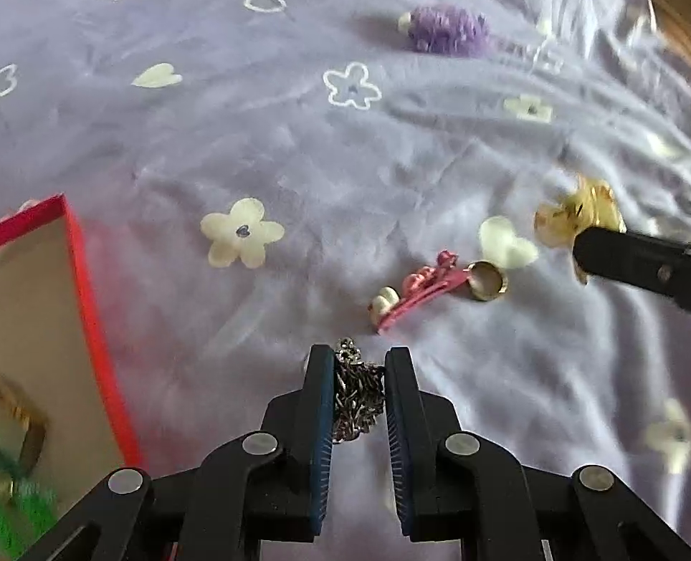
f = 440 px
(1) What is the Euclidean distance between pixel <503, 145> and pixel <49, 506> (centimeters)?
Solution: 33.2cm
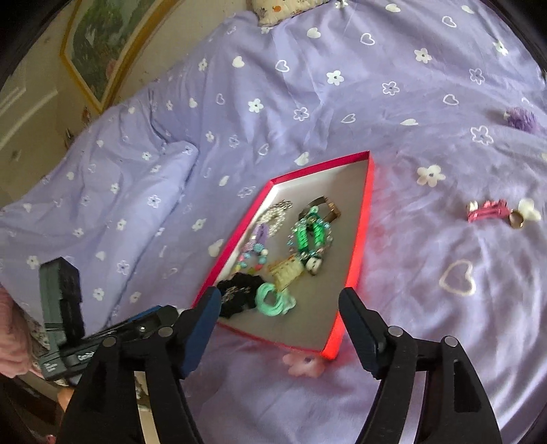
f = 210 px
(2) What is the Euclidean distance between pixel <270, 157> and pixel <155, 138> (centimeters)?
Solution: 65.4cm
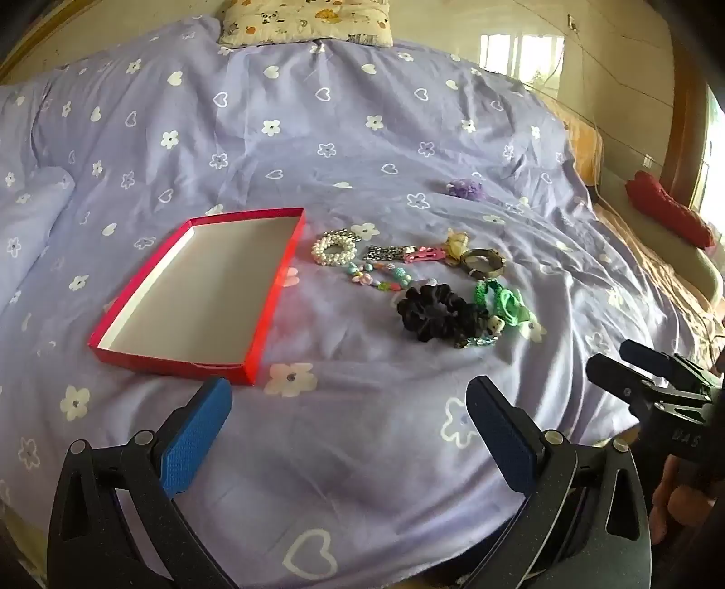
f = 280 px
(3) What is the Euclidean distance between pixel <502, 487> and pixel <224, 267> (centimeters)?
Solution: 38.6cm
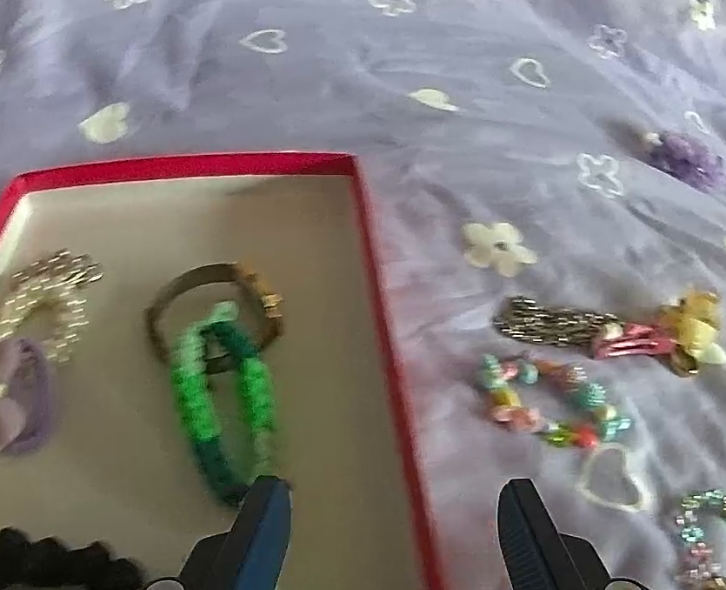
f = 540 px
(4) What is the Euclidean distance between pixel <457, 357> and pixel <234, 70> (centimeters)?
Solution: 27.9cm
